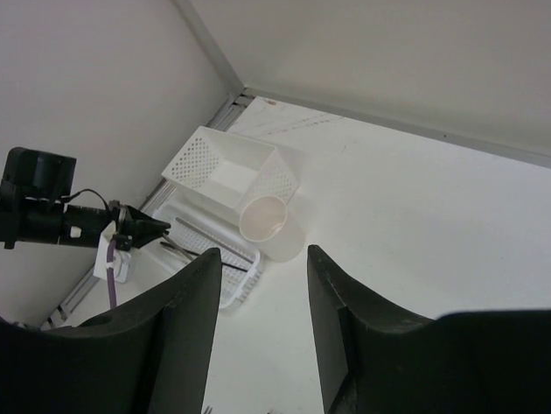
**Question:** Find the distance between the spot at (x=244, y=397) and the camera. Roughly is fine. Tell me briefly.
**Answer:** Somewhere near 18 inches.

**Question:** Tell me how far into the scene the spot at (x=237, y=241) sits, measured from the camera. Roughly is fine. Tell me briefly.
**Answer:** It's 22 inches away.

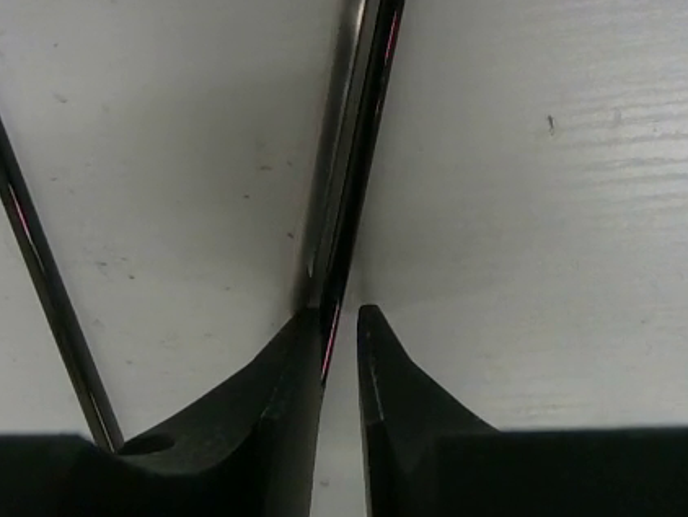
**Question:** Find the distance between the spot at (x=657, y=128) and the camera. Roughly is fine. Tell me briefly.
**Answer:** Somewhere near 5 inches.

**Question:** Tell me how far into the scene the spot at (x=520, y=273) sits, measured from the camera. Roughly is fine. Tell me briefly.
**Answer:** It's 6 inches away.

